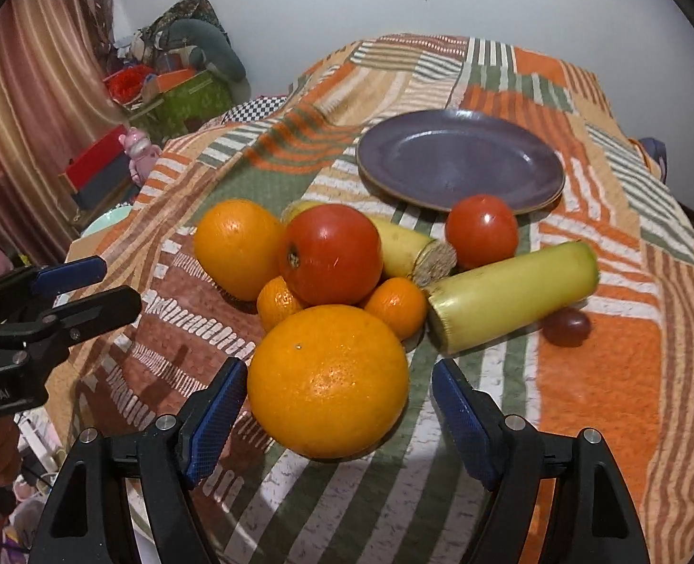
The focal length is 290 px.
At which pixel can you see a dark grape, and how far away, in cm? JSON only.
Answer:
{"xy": [565, 326], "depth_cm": 12.4}

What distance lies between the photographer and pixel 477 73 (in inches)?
15.01

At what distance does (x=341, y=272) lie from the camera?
0.120 meters

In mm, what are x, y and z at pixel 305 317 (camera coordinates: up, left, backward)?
(-13, 15, -108)

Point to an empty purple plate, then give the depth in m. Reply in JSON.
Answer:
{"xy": [461, 160], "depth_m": 0.244}

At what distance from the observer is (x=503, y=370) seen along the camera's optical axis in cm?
12.3

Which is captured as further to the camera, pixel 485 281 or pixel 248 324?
pixel 248 324

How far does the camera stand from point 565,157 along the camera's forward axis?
0.230 meters

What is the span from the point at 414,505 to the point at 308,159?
309mm

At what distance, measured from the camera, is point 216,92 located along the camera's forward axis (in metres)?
1.214

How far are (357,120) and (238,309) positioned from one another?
0.971ft

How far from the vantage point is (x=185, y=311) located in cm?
17.3

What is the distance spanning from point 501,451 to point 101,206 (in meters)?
1.095

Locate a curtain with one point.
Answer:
(24, 117)

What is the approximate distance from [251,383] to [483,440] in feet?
0.259

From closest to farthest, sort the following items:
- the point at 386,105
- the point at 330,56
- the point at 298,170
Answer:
the point at 298,170 < the point at 386,105 < the point at 330,56

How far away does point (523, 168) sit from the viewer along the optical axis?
0.222m

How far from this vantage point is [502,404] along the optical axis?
10.7 cm

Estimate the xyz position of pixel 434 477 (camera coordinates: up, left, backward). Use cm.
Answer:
(-7.3, -3.3, -8.9)

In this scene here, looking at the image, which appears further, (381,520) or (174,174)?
(174,174)
